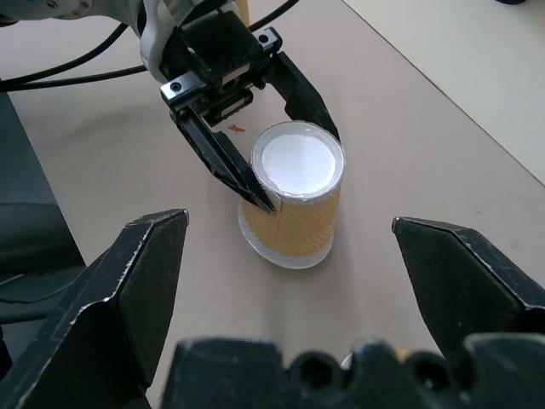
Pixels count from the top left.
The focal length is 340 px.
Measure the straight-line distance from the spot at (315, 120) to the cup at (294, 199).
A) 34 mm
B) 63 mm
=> B
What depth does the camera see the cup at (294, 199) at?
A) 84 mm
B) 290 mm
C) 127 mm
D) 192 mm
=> D
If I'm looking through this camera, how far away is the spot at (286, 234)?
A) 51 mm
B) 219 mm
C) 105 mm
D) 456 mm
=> B
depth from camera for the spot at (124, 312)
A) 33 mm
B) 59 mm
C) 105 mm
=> B
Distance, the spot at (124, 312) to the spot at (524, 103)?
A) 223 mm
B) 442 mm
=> B
